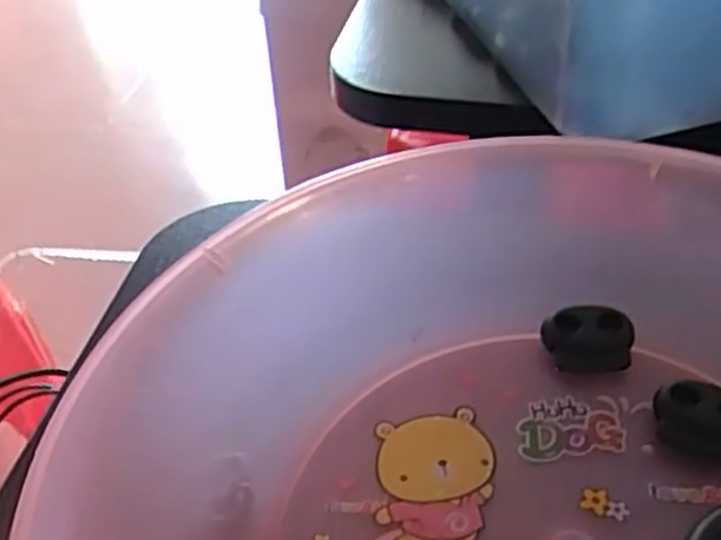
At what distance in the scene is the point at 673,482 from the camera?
0.18 meters

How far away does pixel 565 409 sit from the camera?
0.20 metres

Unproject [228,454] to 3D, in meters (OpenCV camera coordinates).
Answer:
(-0.029, 0.040, 0.189)

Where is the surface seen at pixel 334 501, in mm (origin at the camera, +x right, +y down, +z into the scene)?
(-5, 49, 182)

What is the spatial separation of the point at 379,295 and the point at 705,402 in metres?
0.08

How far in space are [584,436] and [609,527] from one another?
2.3 centimetres

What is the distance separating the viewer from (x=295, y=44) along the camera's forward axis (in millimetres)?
1243

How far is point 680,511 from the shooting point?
17.5cm

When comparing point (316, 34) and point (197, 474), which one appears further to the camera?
point (316, 34)

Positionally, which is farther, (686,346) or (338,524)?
(686,346)

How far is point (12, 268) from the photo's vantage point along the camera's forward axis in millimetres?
662

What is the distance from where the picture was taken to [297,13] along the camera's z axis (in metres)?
1.19

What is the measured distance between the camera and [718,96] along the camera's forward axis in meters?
0.28

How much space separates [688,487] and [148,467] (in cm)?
11.2

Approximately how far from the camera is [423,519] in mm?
176

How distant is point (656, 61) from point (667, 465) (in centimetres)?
13.8

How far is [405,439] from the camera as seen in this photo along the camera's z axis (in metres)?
0.19

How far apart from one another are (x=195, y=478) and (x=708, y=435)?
11.0 cm

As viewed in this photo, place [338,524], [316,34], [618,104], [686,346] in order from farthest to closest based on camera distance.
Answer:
[316,34], [618,104], [686,346], [338,524]

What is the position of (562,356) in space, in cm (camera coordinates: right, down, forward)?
(4.9, 2.1, 20.5)

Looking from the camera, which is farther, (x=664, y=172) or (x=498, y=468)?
(x=664, y=172)

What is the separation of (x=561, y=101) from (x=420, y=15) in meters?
0.11

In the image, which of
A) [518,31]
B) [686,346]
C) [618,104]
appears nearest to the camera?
[686,346]
